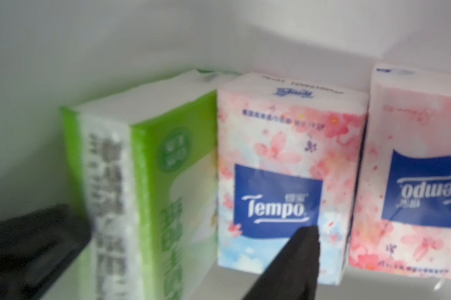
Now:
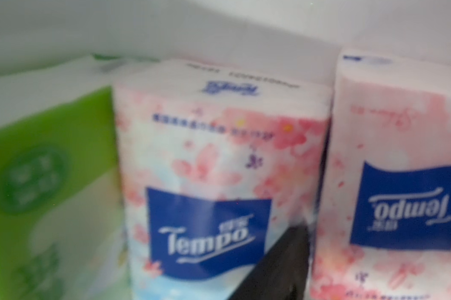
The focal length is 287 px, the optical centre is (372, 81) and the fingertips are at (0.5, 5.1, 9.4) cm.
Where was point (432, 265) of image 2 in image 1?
[449, 242]
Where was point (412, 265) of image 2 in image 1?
[433, 240]
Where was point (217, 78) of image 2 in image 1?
[283, 86]
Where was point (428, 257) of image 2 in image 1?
[445, 234]
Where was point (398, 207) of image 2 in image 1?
[420, 187]
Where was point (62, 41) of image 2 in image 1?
[176, 58]
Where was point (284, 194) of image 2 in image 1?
[332, 178]
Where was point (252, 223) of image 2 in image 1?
[307, 201]
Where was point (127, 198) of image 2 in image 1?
[221, 173]
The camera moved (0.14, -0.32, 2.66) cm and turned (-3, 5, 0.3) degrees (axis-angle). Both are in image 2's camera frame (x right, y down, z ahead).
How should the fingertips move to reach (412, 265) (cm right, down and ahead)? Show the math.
In image 1: (433, 240)
Lens distortion: small
With the camera's turn undone = (433, 240) rotated by (3, -5, -0.3) degrees = (407, 219)
Disparity in y = 219 - 265 = -46 px
Pixels from centre = 219 - 81 = 138 px
Depth = (focal length × move down - pixels from centre × move ahead) / disparity = (287 × (-0.32) - 138 × 2.66) / (-46) = (-91.84 - 367.08) / (-46) = -458.92 / (-46) = 10.0 cm
Right of the camera ≈ 1.4 cm
Down from the camera ≈ 6.0 cm
Offset = (right, down, depth) - fingertips = (1.4, 6.0, 10.0) - (0.5, 5.1, 9.4) = (0.9, 0.9, 0.6) cm
Is that point where the fingertips would close? maybe
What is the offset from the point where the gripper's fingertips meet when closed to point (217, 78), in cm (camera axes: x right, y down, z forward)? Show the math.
In image 1: (283, 86)
Lens distortion: small
With the camera's turn undone = (283, 86) rotated by (3, -5, -0.3) degrees = (255, 71)
Disparity in x = 255 - 217 = 38 px
Pixels from centre = 255 - 372 = -117 px
Depth = (focal length × move right - pixels from centre × move ahead) / disparity = (287 × 0.14 - (-117) × 2.66) / 38 = (40.18 - (-311.22)) / 38 = 351.4 / 38 = 9.2 cm
Right of the camera = (x - centre x) × depth / focal length = (217 - 372) × 9.2 / 287 = -5.0 cm
Down from the camera = (y - centre y) × depth / focal length = (78 - 81) × 9.2 / 287 = -0.1 cm
Offset = (right, down, depth) - fingertips = (-5.0, -0.1, 9.2) - (0.5, 5.1, 9.4) = (-5.5, -5.2, -0.2) cm
Is that point where the fingertips would close? no
